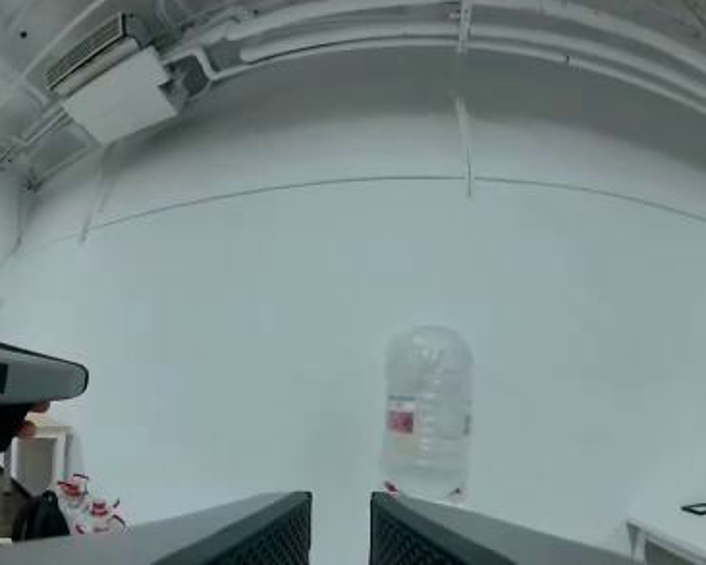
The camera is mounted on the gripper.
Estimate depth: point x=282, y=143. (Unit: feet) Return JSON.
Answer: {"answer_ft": 5.1}
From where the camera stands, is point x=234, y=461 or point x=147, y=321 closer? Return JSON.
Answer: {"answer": "point x=234, y=461"}
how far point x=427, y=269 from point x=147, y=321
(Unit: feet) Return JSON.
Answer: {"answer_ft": 4.4}
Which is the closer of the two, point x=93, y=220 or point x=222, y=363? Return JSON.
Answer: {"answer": "point x=222, y=363"}
